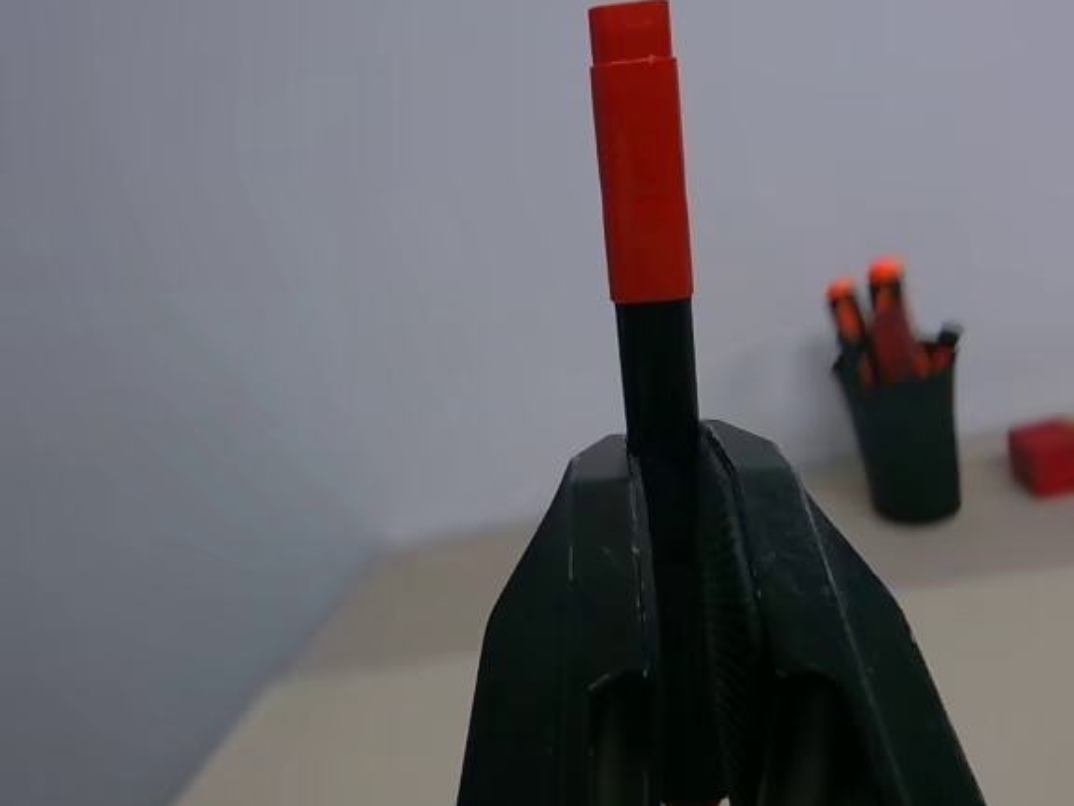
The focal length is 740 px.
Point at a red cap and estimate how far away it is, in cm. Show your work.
Position in the image: (638, 180)
Edge pixels: (629, 2), (651, 302)
Span in the image = √((651 − 629)² + (302 − 2)²) = 301 px
Physical span ≈ 3.4 cm
Distance = focal length × physical span / span in the image = 740 × 3.4 / 301 = 8.4 cm
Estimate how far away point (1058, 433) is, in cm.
51.9
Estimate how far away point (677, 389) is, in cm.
9.3
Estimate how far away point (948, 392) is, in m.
0.498
